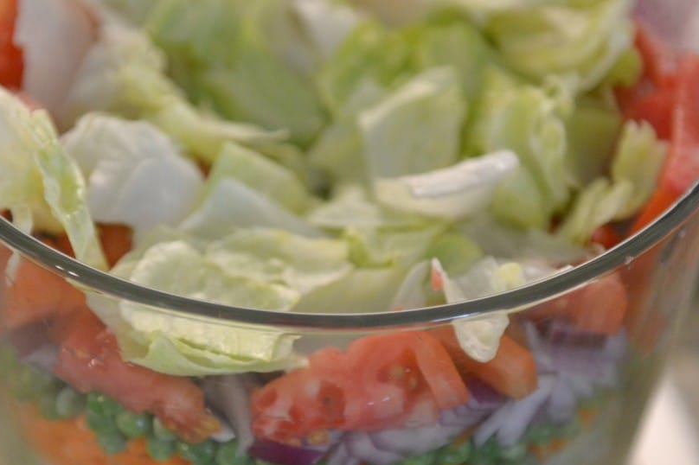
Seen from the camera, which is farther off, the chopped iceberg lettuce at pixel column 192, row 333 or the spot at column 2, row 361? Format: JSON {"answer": "spot at column 2, row 361"}
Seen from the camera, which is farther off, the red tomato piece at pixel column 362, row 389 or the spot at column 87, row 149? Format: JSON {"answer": "spot at column 87, row 149"}
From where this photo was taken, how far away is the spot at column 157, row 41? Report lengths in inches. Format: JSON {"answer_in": 18.9}
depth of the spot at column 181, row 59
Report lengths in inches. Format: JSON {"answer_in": 19.1}
